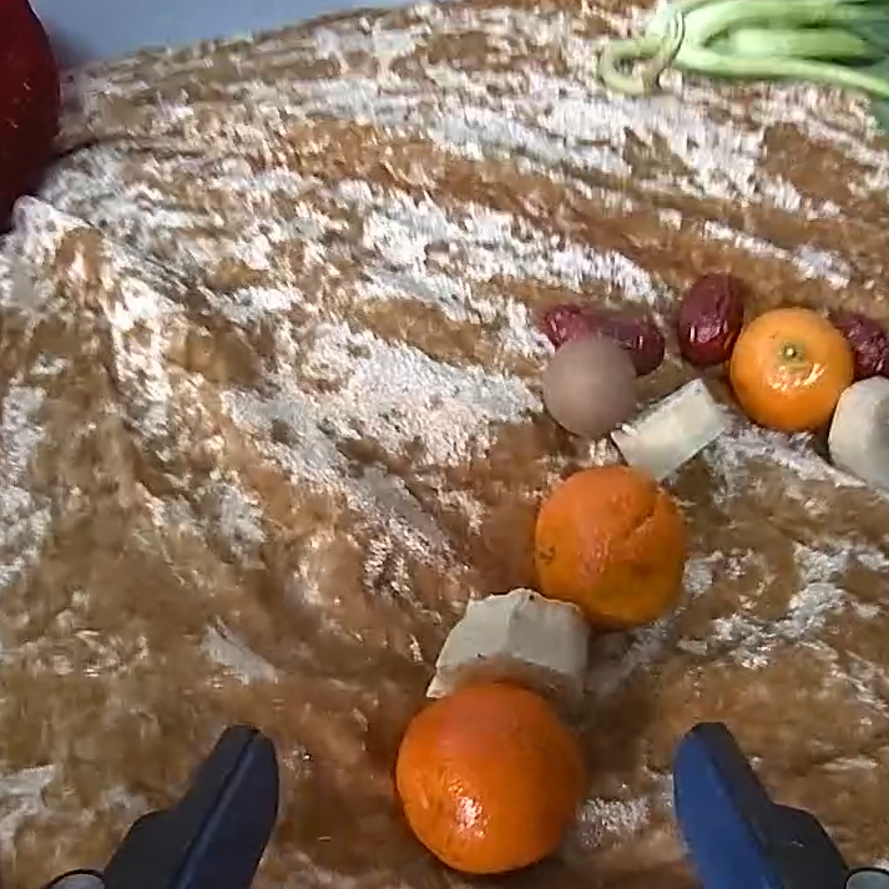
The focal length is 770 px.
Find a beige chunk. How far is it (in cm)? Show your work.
Position in the image: (529, 640)
Edges: (446, 642), (588, 647)
Size in pixels = sqrt((588 - 446)**2 + (647 - 642)**2) = 142 px
True size ~ 2.8 cm
Depth = focal length * true size / size in pixels = 770 * 2.8 / 142 = 15.2 cm
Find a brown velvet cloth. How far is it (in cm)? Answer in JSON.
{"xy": [232, 432], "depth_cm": 17.5}
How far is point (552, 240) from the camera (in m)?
0.215
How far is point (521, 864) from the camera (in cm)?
12.6
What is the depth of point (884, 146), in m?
0.253
